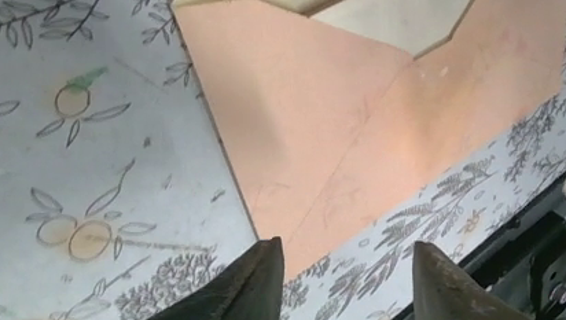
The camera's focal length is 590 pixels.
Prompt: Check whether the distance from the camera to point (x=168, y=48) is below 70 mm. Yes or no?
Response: no

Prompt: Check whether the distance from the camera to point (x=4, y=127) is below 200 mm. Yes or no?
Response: yes

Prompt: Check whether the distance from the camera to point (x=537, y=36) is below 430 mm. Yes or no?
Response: yes

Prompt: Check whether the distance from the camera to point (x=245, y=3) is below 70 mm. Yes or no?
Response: no

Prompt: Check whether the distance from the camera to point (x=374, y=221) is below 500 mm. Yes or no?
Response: yes

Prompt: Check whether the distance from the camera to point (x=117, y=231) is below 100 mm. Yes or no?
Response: no

